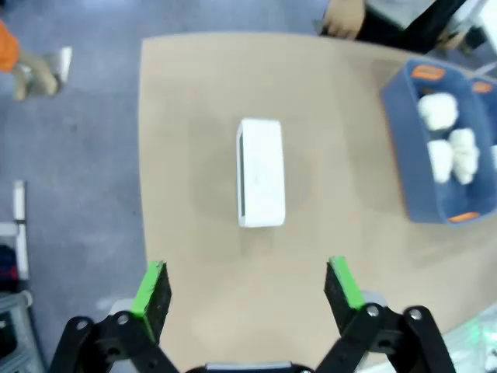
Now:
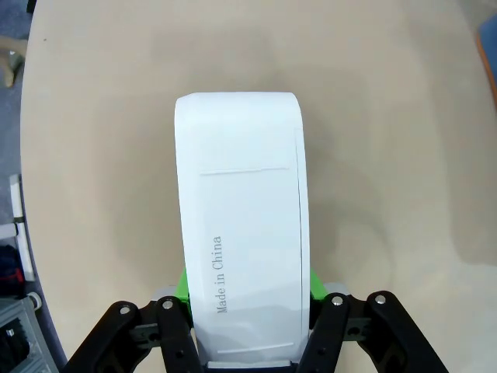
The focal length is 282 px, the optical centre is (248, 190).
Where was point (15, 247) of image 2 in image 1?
[13, 247]
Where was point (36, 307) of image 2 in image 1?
[28, 304]
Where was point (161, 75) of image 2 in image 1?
[222, 109]
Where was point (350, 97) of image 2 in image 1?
[304, 126]
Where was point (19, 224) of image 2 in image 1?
[20, 226]
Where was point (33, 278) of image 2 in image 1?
[27, 277]
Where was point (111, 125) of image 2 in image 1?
[198, 128]
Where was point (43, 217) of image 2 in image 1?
[153, 167]
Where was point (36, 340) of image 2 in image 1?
[25, 335]
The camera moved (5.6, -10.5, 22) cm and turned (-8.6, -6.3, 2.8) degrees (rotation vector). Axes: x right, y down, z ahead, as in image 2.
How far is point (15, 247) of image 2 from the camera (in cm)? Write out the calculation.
Match in image 1: (13, 247)
Lens distortion: too large to triangulate
Estimated depth ≈ 104.4 cm
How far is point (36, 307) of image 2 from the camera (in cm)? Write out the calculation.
Match in image 1: (28, 304)
Lens distortion: too large to triangulate
Estimated depth ≈ 100.9 cm
